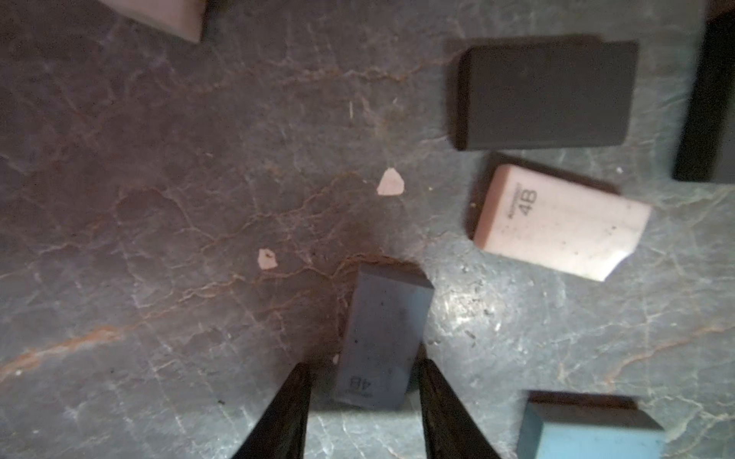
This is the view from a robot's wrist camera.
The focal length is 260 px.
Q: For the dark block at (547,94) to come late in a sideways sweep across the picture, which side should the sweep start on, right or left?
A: left
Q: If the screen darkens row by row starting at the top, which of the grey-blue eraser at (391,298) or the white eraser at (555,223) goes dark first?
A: the white eraser
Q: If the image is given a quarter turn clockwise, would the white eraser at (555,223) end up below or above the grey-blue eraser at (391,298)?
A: below
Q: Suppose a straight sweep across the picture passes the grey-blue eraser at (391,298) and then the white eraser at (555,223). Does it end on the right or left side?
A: right
